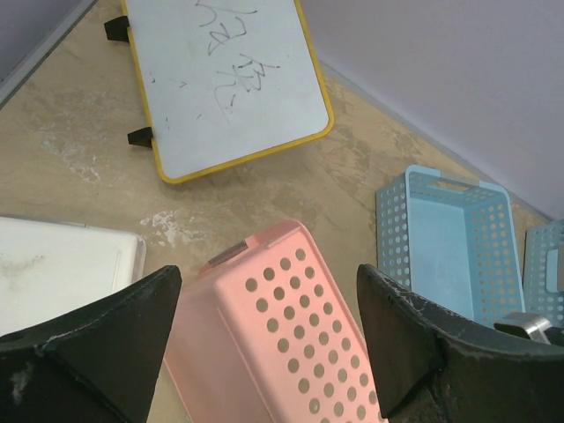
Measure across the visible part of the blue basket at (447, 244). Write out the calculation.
True size ≈ 21.7 cm
Edges: (378, 248), (515, 243)
Size in pixels = √((515 - 378)² + (248 - 243)²) = 137 px
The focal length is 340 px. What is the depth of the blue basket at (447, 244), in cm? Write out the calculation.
Depth = focal length × true size / size in pixels = 340 × 21.7 / 137 = 53.9 cm
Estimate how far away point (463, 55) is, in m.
0.483
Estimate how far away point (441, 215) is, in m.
0.588
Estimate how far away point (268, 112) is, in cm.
38.2
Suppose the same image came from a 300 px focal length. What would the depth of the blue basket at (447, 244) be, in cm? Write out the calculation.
Depth = focal length × true size / size in pixels = 300 × 21.7 / 137 = 47.5 cm
